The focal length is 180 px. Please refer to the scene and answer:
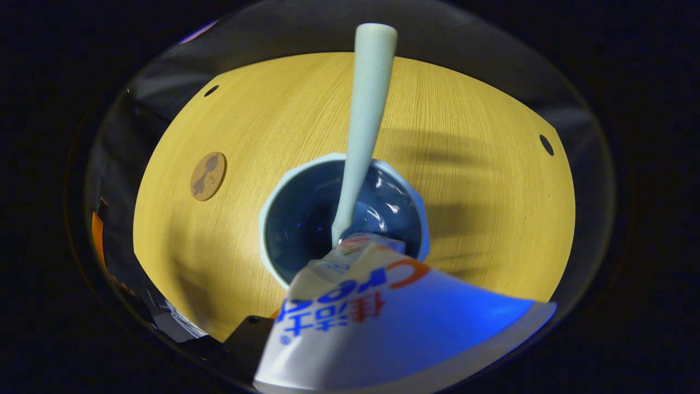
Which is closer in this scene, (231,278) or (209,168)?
(231,278)

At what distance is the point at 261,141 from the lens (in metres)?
0.20

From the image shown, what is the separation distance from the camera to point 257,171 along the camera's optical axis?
0.632 feet

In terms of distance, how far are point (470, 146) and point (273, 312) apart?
13.26 inches

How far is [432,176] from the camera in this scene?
0.564 feet

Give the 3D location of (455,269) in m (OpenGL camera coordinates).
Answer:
(0.111, -0.081, -0.147)

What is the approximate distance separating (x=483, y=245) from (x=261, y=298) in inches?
10.46

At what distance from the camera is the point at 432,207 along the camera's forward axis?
16.5 cm

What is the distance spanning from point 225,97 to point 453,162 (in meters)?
0.47

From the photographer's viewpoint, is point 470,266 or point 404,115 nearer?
point 470,266

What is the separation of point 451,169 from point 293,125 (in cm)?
20.6

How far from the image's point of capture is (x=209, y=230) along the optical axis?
0.18 metres

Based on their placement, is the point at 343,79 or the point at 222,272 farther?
the point at 343,79

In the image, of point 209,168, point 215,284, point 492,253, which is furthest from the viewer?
point 209,168

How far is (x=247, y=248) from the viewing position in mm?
173

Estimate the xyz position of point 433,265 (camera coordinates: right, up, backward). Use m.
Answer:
(0.083, -0.073, -0.151)

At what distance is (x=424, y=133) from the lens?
184 millimetres

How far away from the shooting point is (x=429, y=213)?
164 millimetres

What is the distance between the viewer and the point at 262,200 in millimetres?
184

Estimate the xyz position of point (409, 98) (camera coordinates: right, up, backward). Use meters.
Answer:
(0.085, 0.168, -0.199)

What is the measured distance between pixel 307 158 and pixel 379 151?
0.266 feet

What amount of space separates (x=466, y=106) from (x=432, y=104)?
6.7 centimetres

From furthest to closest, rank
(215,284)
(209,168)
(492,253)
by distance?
(209,168), (215,284), (492,253)
